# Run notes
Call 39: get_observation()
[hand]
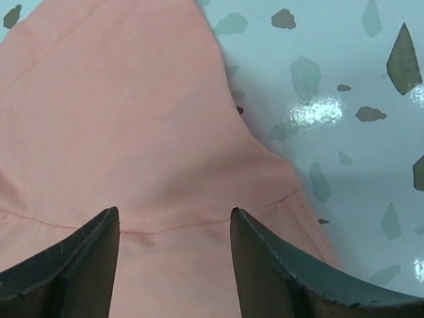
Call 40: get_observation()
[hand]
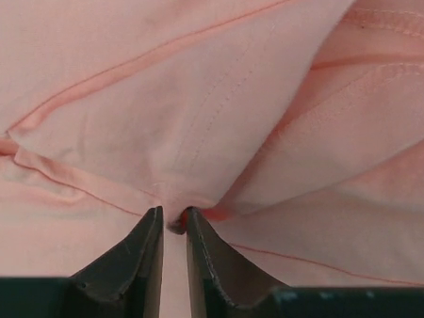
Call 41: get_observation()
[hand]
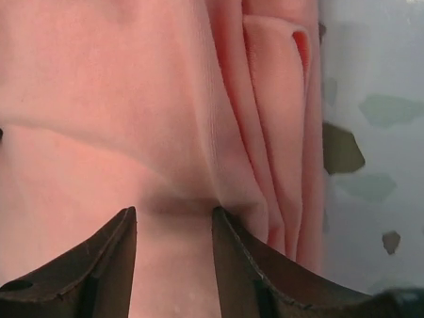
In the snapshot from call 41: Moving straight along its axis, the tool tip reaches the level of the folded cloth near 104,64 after 5 centimetres.
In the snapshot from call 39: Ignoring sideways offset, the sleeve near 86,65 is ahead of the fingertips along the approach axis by 10 centimetres.
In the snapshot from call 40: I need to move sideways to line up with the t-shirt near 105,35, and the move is 3 centimetres left.
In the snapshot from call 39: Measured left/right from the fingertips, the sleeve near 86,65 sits 5 centimetres left.
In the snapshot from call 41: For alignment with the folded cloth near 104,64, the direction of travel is left.
